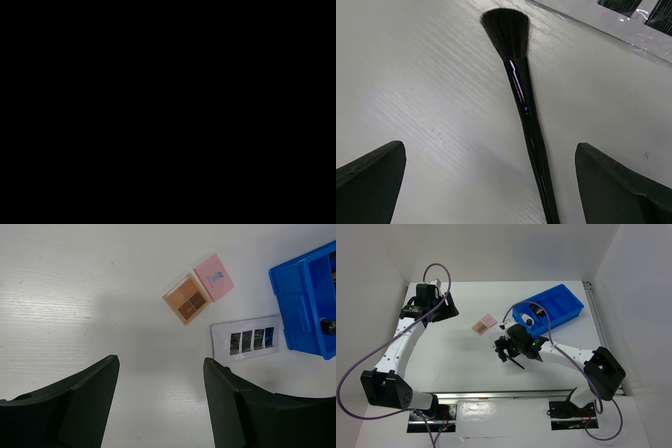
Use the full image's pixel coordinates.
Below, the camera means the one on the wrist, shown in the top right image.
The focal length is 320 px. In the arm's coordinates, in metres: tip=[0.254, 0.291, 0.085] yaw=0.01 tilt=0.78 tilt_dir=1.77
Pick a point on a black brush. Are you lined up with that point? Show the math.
Black brush: pixel (527, 127)
Spot straight below the gripper: (512, 125)
Gap right in the picture ~ 0.011 m
Gap up in the picture ~ 0.000 m
Picture right, in the arm's axes = (cos(yaw), sin(yaw)) = (cos(0.01), sin(0.01)) = (1.000, 0.010)
Picture up, in the arm's axes = (-sin(yaw), cos(yaw)) = (-0.010, 1.000)
Move = gap right * picture right + gap up * picture up = 0.011 * (1.000, 0.010) + 0.000 * (-0.010, 1.000) = (0.011, 0.000) m
New position = tip + move = (0.254, 0.291) + (0.011, 0.000) = (0.265, 0.291) m
Distance to move = sqrt(0.011**2 + 0.000**2) = 0.011 m
Lined up (within 0.02 m)? 0.011 < 0.02, so yes
